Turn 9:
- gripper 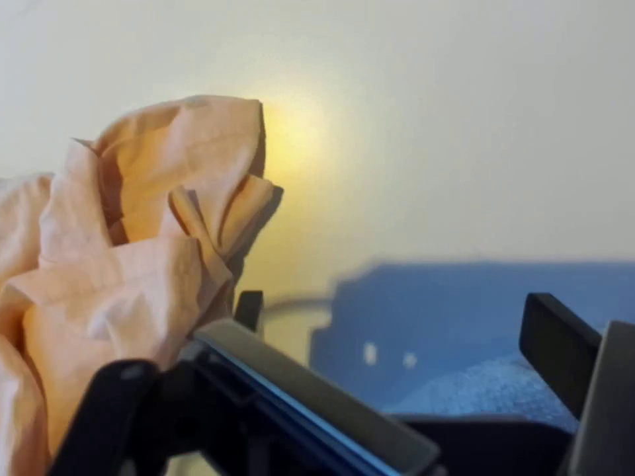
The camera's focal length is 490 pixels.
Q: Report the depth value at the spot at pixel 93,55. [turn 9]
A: It's about 29.7 centimetres away.
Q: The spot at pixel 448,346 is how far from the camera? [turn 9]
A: Maybe 28.1 centimetres.
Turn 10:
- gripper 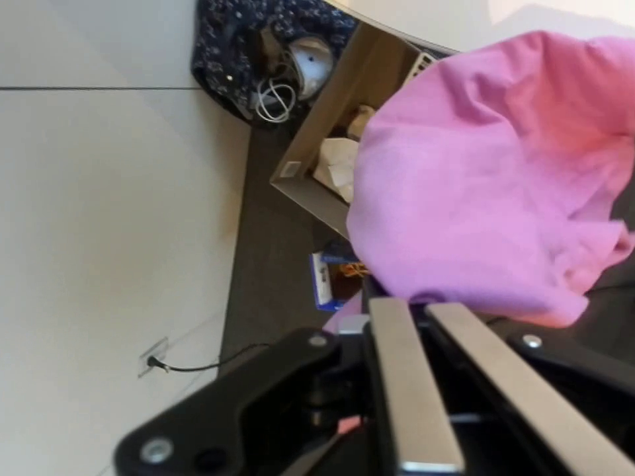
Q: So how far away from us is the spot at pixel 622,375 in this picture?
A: Maybe 9.6 centimetres.
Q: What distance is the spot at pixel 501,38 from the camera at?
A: The camera is 31.3 centimetres from the spot at pixel 501,38.
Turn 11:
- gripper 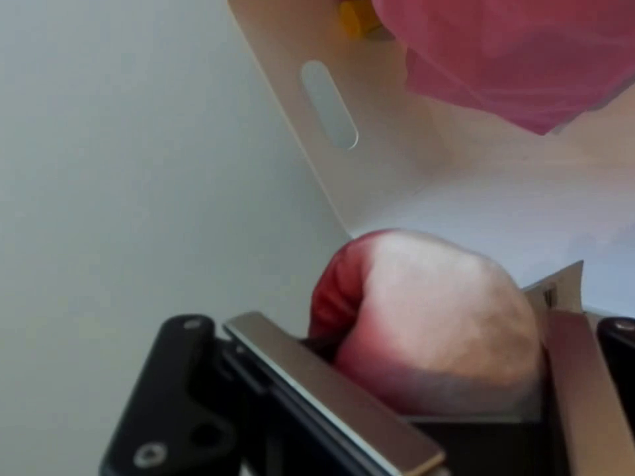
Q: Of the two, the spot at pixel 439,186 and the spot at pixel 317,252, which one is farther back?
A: Farther: the spot at pixel 317,252
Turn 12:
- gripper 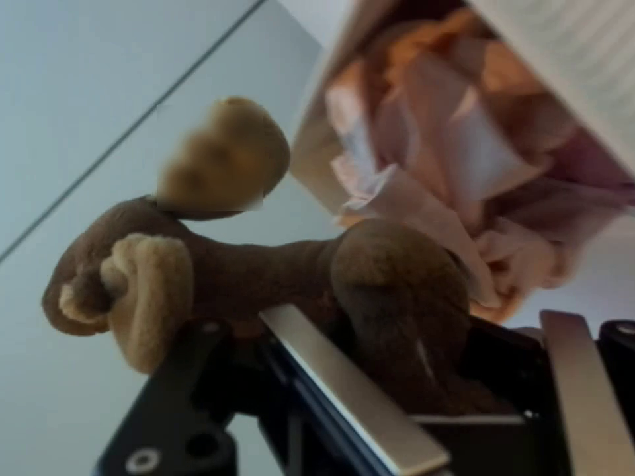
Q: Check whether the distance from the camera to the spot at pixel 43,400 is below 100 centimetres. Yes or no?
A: yes
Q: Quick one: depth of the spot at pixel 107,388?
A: About 65.7 centimetres from the camera.
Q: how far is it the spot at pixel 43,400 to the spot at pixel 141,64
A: 47.8 centimetres or so.
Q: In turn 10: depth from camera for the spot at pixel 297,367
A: Depth: 10.1 centimetres.
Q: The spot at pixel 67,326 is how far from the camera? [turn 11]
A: 58.7 centimetres.
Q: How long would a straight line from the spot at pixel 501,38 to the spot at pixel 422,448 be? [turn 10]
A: That's roughly 30.3 centimetres.
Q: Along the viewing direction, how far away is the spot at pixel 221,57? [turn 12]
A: Looks like 67.1 centimetres.
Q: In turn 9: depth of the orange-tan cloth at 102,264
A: 25.8 centimetres, roughly.
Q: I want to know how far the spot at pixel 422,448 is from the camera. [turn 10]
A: It's 7.5 centimetres away.
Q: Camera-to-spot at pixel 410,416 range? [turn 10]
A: It's 8.3 centimetres away.
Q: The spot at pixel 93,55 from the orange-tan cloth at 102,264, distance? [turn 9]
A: Around 13.5 centimetres.
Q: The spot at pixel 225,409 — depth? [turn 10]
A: Estimated at 8.8 centimetres.
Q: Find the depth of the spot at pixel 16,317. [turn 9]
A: Roughly 26.2 centimetres from the viewpoint.
